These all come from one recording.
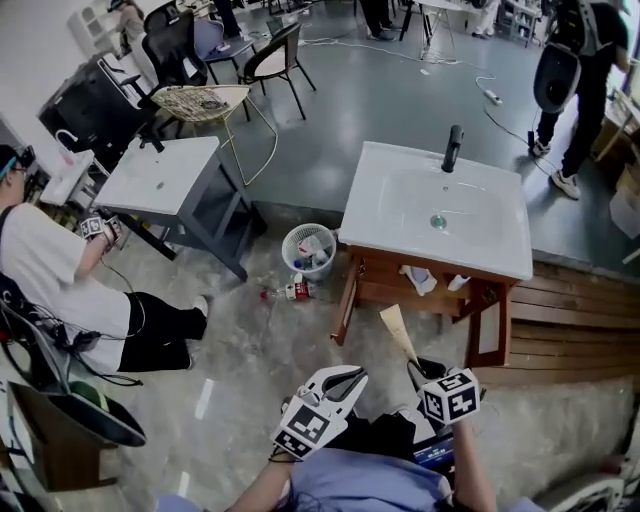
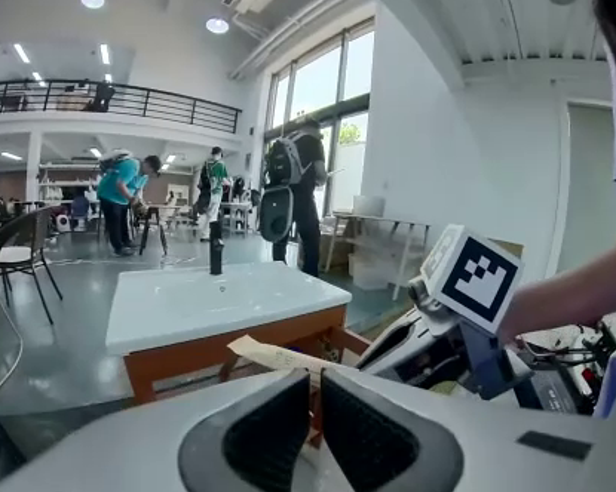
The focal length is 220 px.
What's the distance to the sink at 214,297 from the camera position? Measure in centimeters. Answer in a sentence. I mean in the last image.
In camera coordinates, the sink at 214,297 has a depth of 55 cm.
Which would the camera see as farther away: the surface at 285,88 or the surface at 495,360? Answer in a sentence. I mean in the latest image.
Of the surface at 285,88 and the surface at 495,360, the one with the larger depth is the surface at 285,88.
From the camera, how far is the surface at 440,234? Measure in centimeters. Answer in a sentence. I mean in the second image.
By my estimate, the surface at 440,234 is 222 cm from the camera.
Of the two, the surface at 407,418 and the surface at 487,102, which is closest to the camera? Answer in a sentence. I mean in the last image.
From the camera's viewpoint, the closer of the surface at 407,418 and the surface at 487,102 is the surface at 407,418.
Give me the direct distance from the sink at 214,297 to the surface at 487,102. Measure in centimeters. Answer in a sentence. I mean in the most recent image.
The sink at 214,297 and the surface at 487,102 sit about 287 cm from each other.
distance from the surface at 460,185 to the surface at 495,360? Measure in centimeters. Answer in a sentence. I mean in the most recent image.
As the crow flies, the surface at 460,185 to the surface at 495,360 is 246 cm.
